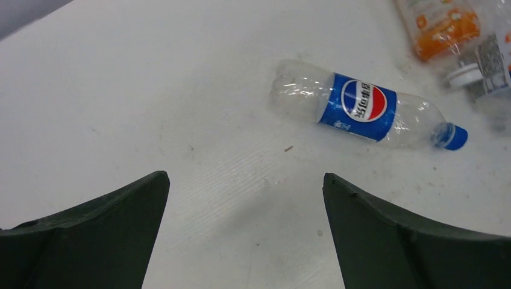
<question>To push the blue label at x=359, y=114 away from the orange bottle at x=440, y=20, which side of the blue label at x=359, y=114 does my hand go on, right or left, from the camera's view?
A. right
B. left</question>
<answer>A</answer>
<question>Would nudging the blue label at x=359, y=114 leftward in the camera's view give it more room from the blue cap at x=451, y=135?
A. no
B. yes</question>
<answer>B</answer>
<question>Sweeping upward from the bottom border of the picture, would the orange bottle at x=440, y=20 be reached before the blue cap at x=451, y=135?
A. no
B. yes</question>
<answer>A</answer>
<question>If you read the image row by row starting at the bottom edge, which of the blue label at x=359, y=114 or the orange bottle at x=440, y=20 comes up first?
A. the orange bottle
B. the blue label</question>
<answer>B</answer>
